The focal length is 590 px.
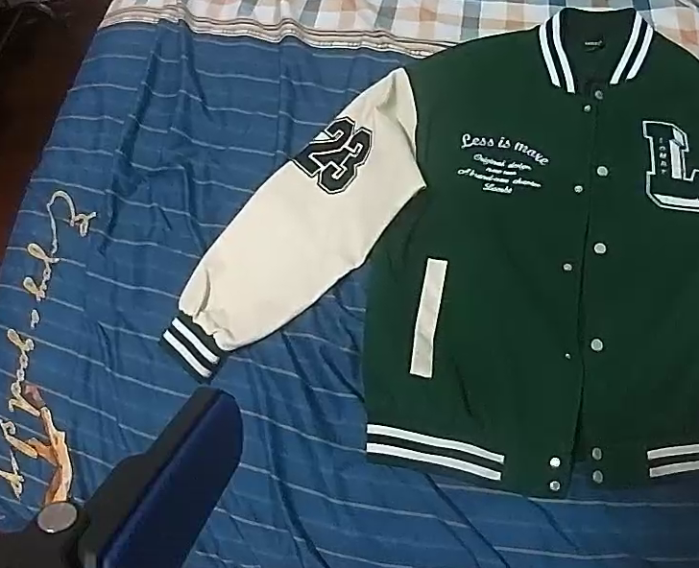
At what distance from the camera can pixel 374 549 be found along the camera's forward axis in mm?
547

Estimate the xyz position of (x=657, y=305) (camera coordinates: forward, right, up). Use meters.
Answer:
(0.569, 0.326, -0.029)

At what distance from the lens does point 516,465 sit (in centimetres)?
53.9

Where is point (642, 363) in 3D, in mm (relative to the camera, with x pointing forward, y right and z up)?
(553, 299, -89)

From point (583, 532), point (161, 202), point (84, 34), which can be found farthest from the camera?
point (84, 34)

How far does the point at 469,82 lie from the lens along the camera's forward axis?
2.272 ft

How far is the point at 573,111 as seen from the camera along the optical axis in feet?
2.158

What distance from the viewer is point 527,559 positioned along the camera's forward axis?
515 millimetres

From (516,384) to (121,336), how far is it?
444 mm

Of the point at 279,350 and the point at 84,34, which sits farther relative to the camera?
the point at 84,34

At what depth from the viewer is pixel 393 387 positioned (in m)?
0.588

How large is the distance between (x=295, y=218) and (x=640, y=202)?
394 millimetres

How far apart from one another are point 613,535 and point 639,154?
1.441ft

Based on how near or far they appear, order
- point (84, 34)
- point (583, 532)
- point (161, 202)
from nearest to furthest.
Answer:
point (583, 532) → point (161, 202) → point (84, 34)

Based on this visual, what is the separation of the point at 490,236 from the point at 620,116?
23.4 cm

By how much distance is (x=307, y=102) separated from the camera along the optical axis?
2.420 feet

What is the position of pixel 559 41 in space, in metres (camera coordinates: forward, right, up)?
(0.683, 0.265, 0.316)

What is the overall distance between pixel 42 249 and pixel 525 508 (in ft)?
2.178

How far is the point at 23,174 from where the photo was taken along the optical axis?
159.3cm

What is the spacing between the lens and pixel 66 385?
652 millimetres

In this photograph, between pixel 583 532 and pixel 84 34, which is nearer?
pixel 583 532

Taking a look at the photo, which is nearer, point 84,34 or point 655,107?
point 655,107

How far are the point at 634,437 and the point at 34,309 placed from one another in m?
0.726
